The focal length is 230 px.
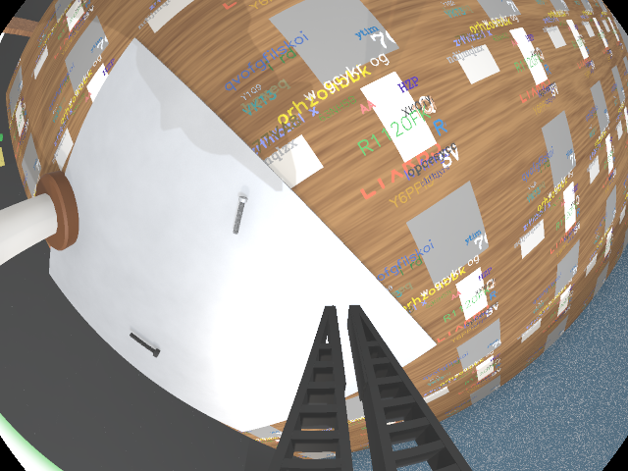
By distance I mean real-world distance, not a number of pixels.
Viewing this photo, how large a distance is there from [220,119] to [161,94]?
58 mm

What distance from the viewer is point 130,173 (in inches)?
5.63

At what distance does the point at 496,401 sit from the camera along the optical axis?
261 mm

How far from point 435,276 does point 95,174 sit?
321 mm

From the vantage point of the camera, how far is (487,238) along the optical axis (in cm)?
16.7

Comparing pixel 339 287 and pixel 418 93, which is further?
pixel 339 287

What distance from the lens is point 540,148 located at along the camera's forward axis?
0.444ft

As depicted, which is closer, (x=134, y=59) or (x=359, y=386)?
(x=359, y=386)

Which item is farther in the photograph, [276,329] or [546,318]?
[546,318]

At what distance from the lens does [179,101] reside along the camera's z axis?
0.416ft

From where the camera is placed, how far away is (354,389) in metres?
0.230

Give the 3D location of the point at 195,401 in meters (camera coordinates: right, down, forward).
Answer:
(-0.179, 0.251, 0.254)

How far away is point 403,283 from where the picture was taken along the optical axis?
0.180 meters

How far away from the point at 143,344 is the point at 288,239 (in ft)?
0.745

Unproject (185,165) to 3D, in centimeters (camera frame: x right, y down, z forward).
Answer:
(-9.2, -5.0, 14.4)

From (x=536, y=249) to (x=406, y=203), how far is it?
0.184 m

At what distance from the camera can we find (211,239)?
0.536 feet

